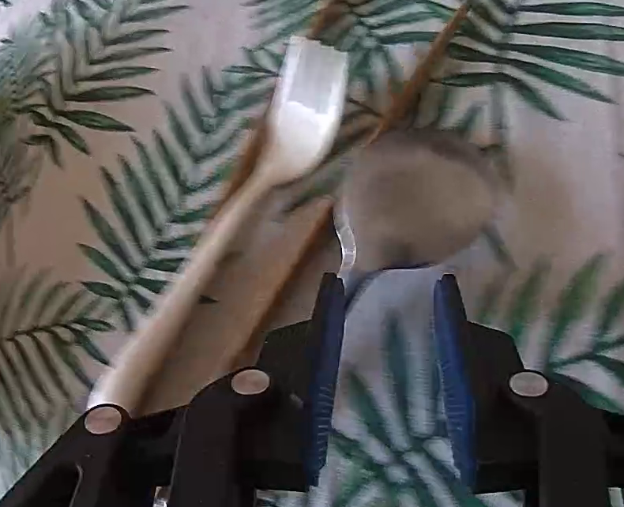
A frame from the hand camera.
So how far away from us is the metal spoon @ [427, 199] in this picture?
134 mm

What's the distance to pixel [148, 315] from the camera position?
164 mm

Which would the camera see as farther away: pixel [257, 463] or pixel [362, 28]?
Pixel [362, 28]

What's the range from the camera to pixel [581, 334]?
119 mm

